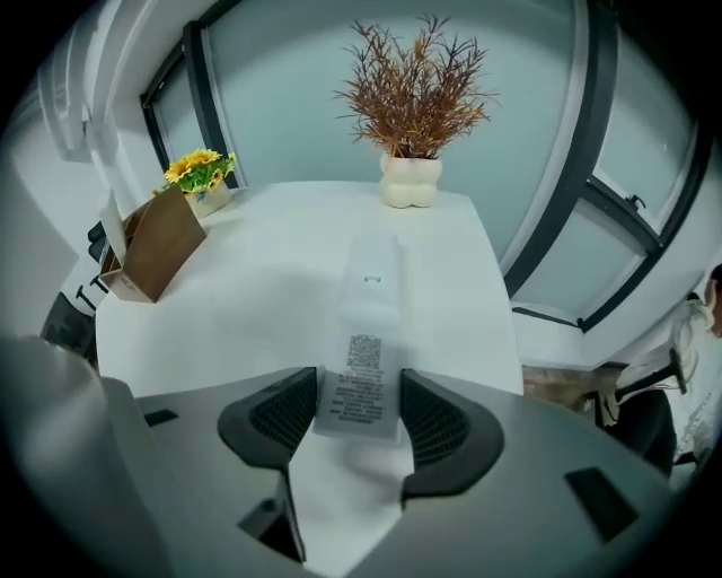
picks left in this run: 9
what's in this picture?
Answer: A gripper holds a pale object with a printed label over a white table that has two potted plants and a brown box on it, with windows behind.
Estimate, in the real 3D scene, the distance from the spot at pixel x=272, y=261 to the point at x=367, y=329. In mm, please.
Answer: 140 millimeters
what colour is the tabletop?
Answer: white
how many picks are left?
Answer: There are 9 picks left in this run.
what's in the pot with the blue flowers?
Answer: The flowers are yellow, not blue.
